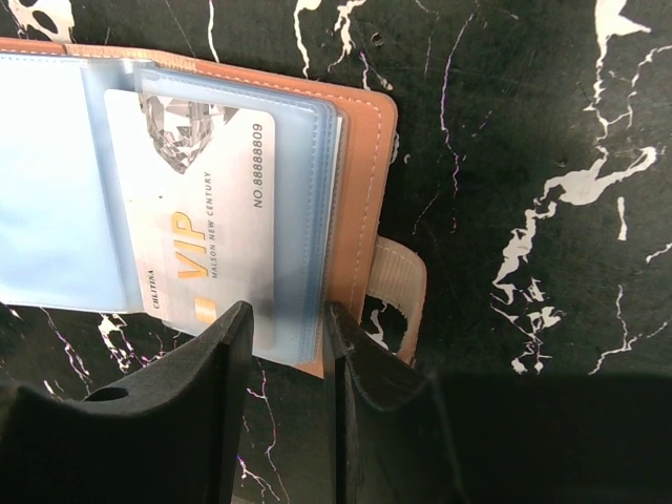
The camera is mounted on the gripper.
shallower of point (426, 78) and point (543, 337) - point (426, 78)
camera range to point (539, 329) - 13.4cm
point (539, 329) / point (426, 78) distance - 7.7cm
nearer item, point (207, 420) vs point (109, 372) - point (207, 420)
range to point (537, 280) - 12.7cm
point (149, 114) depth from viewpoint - 12.7cm
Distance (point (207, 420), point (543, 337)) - 9.7cm
